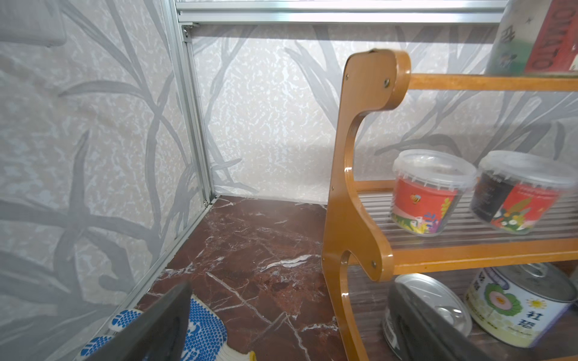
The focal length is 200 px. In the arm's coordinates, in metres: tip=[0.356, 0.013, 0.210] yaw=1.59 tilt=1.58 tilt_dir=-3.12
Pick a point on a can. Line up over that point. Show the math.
Can: pixel (518, 297)
Where the gripper would land: below the image
Offset right in the image ≈ 0.264 m
Offset up in the image ≈ 0.086 m
Image right, in the arm's axes = (cos(yaw), sin(yaw)) = (cos(1.59), sin(1.59)) = (-0.019, 1.000)
Image up, in the arm's axes = (-sin(yaw), cos(yaw)) = (-1.000, -0.019)
Move = offset right × image right + offset up × image up = 0.264 × (-0.019, 1.000) + 0.086 × (-1.000, -0.019) = (-0.091, 0.262) m
Target = tip + move = (0.356, 0.013) + (-0.091, 0.262) = (0.265, 0.275) m
Distance to move = √((-0.091)² + 0.262²) = 0.277 m
Already lined up (within 0.02 m)? 0.277 ≥ 0.02, so no
